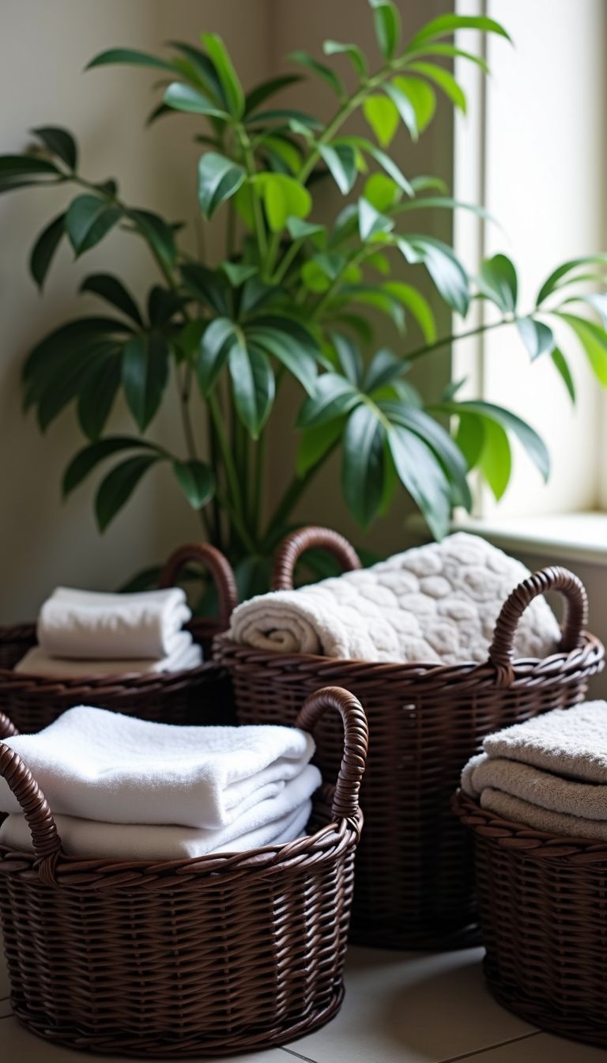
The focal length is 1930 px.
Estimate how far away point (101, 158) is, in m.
2.866
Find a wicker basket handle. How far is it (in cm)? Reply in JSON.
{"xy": [350, 743], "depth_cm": 203.1}
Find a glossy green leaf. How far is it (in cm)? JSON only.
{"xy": [363, 465], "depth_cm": 242.3}
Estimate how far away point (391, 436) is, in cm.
243.7
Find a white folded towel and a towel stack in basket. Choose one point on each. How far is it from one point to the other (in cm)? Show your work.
White folded towel: pixel (402, 609), depth ≈ 234.6 cm
Towel stack in basket: pixel (111, 633), depth ≈ 241.8 cm
Difference across the image ≈ 36.3 cm
Depth difference = 241.8 − 234.6 = 7.2 cm
Total distance = √(difference across the image² + depth difference²) = √(36.3² + 7.2²) = 37.0 cm
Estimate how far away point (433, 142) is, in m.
2.765
